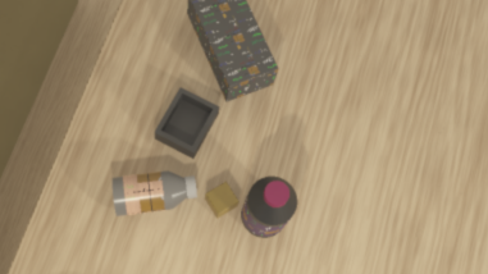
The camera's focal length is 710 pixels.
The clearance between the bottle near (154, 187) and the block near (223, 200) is 0.01 m.
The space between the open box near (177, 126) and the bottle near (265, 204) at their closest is 0.09 m.
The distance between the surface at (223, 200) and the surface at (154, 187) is 0.10 m.
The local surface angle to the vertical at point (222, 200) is 89 deg.
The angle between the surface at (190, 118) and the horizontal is 0 deg.
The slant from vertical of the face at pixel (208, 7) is 90 deg.
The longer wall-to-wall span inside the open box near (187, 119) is 0.06 m.
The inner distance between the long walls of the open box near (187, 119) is 0.05 m.
